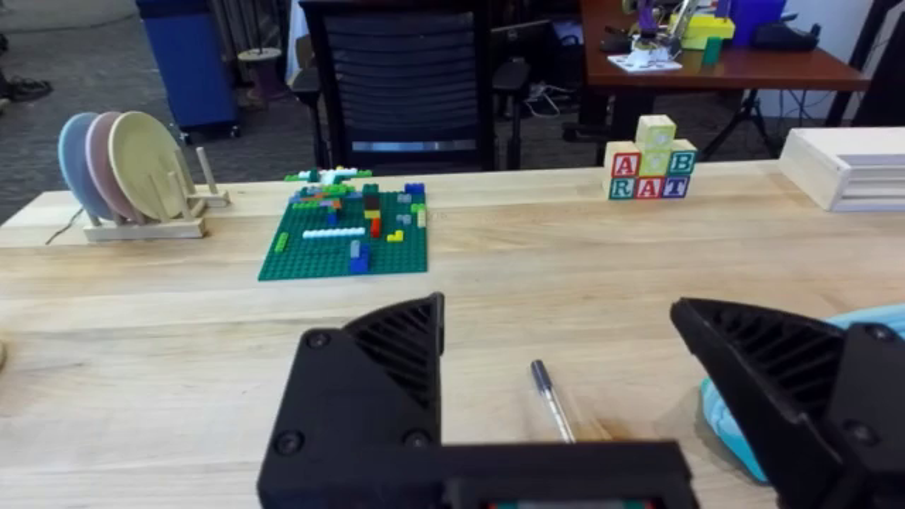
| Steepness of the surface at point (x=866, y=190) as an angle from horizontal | 85° |
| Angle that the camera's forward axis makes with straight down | 55° |
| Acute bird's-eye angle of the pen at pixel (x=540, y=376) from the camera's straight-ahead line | 14° |
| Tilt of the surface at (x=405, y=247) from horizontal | 3° |
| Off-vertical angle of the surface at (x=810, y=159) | 1° |
